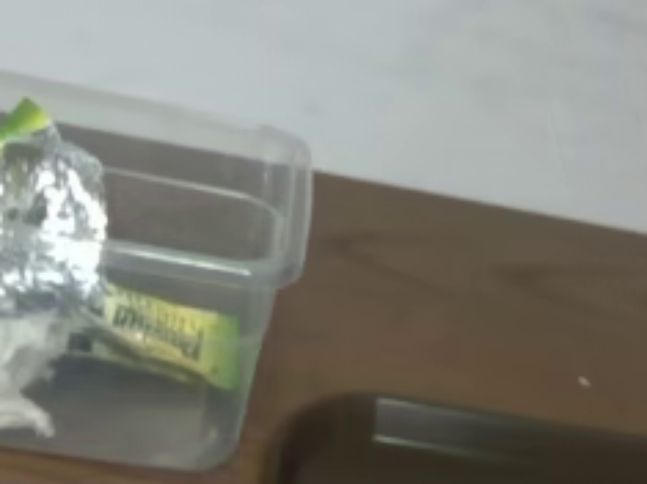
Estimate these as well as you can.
How far back from the lens is the spot at pixel (x=337, y=317)? Report lengths in cm. Leave out the unit.

46.2

What's the straight distance from the spot at pixel (x=598, y=408) over to the spot at pixel (x=337, y=317)? Report lengths in cm. Leave out the unit.

14.0

What's the camera depth reading for the spot at pixel (x=598, y=408)? Report lengths in cm. Leave out the unit.

43.3

Let me check the distance from the spot at pixel (x=260, y=182) to the spot at pixel (x=433, y=317). Report lengths in cm. Leave out the unit.

13.4

need distance the spot at pixel (x=505, y=400) to the spot at pixel (x=59, y=4)
Report lengths in cm. Leave out the unit.

36.8

Distance from camera to the spot at pixel (x=59, y=4): does it exceed 40 cm?

Yes.

the camera and the spot at pixel (x=505, y=400) more than 30 cm apart?

Yes.

